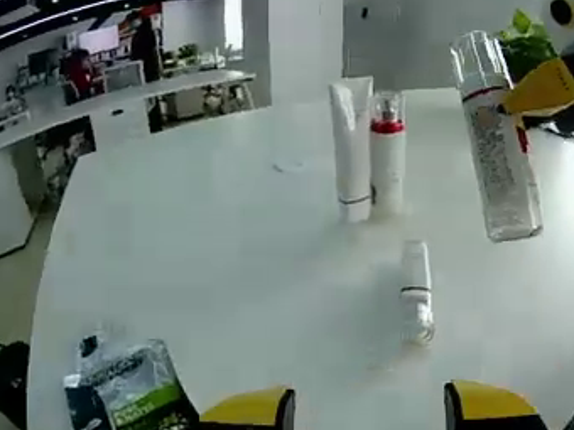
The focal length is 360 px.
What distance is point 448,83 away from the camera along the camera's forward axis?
2638mm

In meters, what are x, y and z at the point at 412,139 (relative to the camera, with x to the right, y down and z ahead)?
(0.282, -0.176, 0.764)

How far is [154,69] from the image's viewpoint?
353.9 cm

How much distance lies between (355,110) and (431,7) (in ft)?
9.568

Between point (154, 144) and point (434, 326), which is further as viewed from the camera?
point (154, 144)

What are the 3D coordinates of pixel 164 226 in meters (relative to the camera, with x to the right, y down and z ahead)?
(-0.184, 0.016, 0.511)

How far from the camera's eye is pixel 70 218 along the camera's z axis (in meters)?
0.588

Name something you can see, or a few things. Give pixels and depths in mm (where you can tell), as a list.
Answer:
- red collar (387,129): 412 mm
- white squeeze tube (351,149): 411 mm
- small clear bottle (416,290)
- crinkled green-and-black sachet (125,410): 241 mm
- tall clear cylindrical bottle (497,137)

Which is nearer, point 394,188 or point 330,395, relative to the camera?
point 330,395

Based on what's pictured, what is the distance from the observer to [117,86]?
3.063 meters

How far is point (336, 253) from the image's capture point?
0.404 metres

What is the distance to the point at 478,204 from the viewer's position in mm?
470

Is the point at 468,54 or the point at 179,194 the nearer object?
the point at 468,54

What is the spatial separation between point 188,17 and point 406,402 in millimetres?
5776

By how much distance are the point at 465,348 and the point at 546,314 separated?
3.90 inches

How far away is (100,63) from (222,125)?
4066 mm

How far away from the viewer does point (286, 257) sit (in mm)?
409

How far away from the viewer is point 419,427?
0.203m
